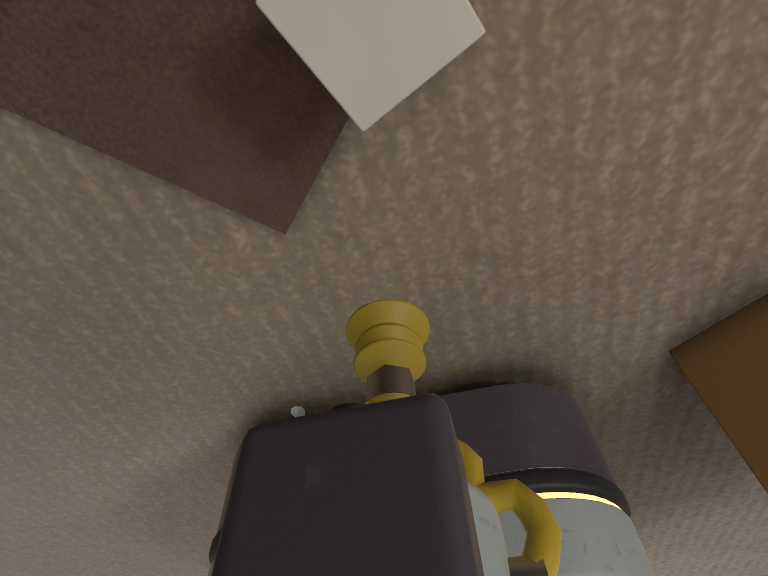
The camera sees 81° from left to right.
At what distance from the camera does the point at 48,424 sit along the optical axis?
616 mm

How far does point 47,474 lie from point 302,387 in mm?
457

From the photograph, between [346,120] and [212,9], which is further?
[346,120]

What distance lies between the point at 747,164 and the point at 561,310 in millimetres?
214

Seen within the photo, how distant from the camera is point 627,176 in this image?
0.409 m

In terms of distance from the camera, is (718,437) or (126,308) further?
(718,437)

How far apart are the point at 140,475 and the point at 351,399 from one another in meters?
0.382

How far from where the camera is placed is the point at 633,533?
440mm

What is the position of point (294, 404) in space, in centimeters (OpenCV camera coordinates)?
(-12.0, 15.6, 60.7)

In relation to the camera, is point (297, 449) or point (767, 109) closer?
point (297, 449)

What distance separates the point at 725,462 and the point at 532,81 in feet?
2.449

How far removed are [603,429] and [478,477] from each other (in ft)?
2.220

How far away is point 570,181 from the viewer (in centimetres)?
41.1

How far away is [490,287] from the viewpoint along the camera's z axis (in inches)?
19.20

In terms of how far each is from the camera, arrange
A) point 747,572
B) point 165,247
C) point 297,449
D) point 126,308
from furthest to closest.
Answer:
point 747,572, point 126,308, point 165,247, point 297,449

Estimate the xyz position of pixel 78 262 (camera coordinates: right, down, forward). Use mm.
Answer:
(-302, -25, 448)

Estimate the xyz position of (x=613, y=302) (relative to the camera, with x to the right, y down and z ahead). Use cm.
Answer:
(25.8, 1.6, 50.8)

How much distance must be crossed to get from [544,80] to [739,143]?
0.626 feet

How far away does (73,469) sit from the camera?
2.268ft

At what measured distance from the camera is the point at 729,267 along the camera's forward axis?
48.2cm

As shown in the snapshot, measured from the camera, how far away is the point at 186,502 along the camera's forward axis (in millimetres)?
771

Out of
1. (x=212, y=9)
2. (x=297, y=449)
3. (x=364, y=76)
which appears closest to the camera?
(x=297, y=449)

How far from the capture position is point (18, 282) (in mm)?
461
